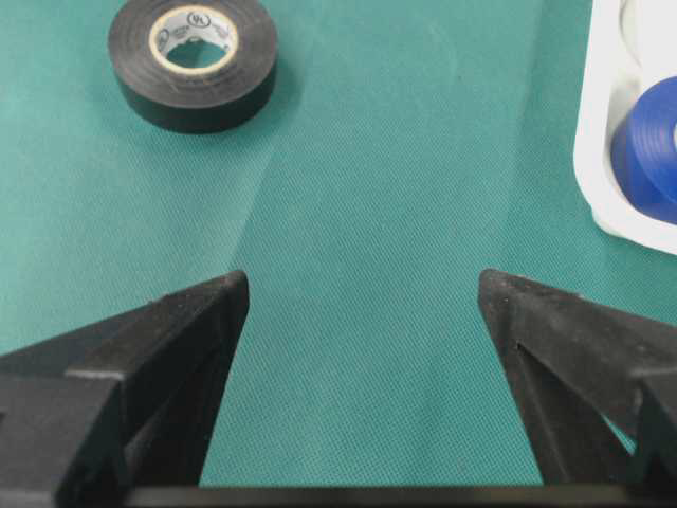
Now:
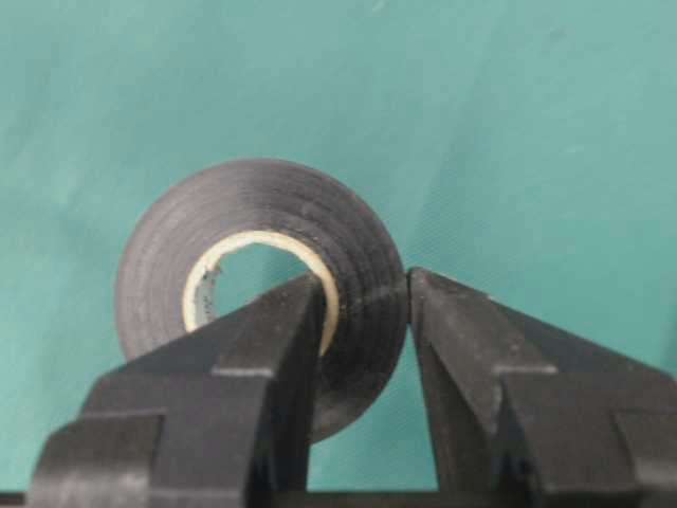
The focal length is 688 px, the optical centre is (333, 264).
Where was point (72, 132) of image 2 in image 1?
out of view
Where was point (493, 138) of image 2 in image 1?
out of view
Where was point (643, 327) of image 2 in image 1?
[510, 34]
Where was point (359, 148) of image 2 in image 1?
out of view
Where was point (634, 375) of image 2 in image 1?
on the gripper
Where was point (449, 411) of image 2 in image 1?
on the gripper
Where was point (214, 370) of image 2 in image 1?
on the gripper
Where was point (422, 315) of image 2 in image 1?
on the gripper
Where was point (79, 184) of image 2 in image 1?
out of view
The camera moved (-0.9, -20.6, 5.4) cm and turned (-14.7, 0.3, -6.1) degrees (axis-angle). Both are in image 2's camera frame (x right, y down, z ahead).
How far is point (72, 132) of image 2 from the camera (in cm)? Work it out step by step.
Match in image 1: out of view, so can't triangulate
Estimated depth ≈ 22.5 cm
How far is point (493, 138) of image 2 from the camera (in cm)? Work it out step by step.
Match in image 1: out of view, so can't triangulate
Estimated depth ≈ 24.5 cm
